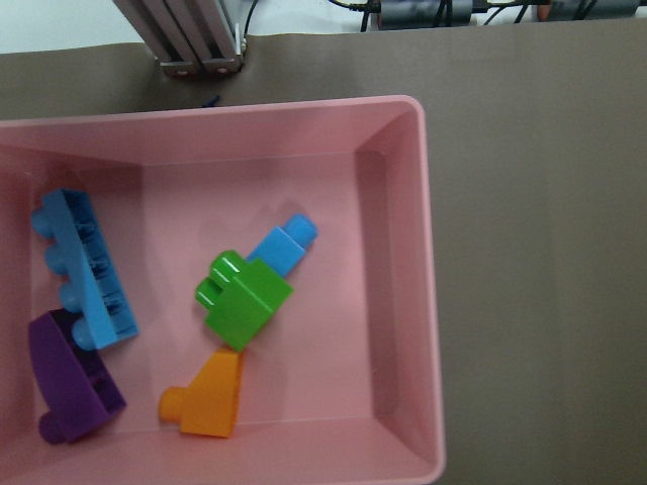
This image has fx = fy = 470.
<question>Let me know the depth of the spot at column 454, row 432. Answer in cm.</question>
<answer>38.4 cm</answer>
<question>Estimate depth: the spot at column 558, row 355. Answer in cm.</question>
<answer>38.8 cm</answer>
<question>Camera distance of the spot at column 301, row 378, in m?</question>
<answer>0.386 m</answer>
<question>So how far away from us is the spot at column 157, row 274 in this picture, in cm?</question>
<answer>39.1 cm</answer>
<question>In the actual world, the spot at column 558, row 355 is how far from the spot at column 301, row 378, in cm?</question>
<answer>21.4 cm</answer>
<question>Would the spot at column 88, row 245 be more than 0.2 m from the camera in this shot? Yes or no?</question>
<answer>yes</answer>
